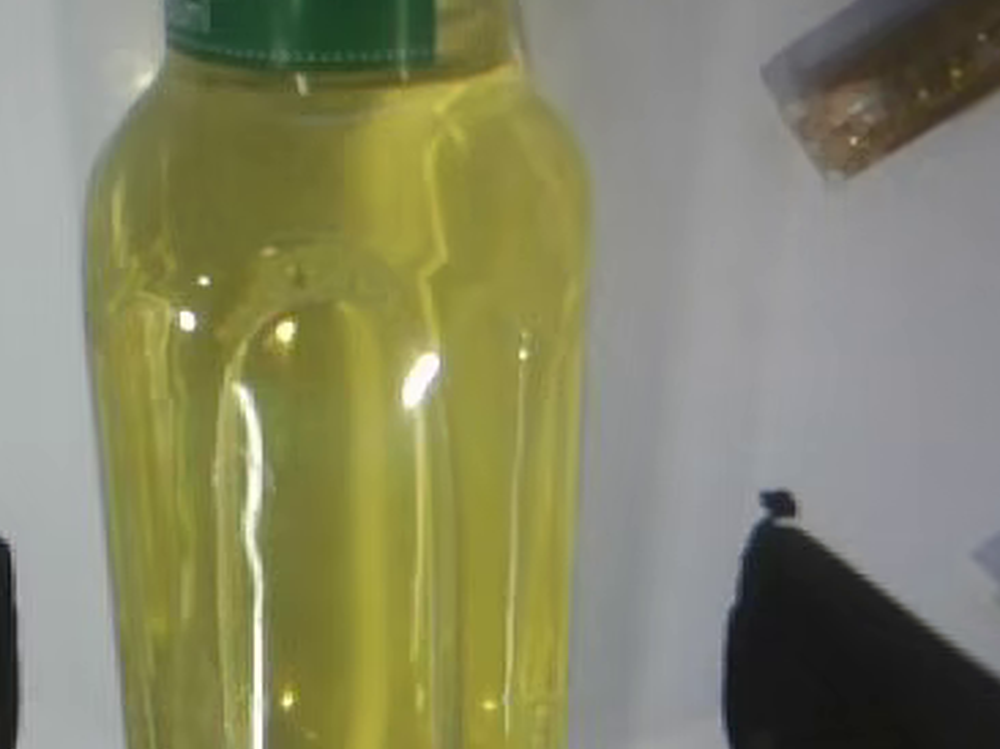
Looking down the gripper's axis, the fingertips are behind the bottle by 3 cm.
You point straight at the bottle after moving 0 cm left and 2 cm up.
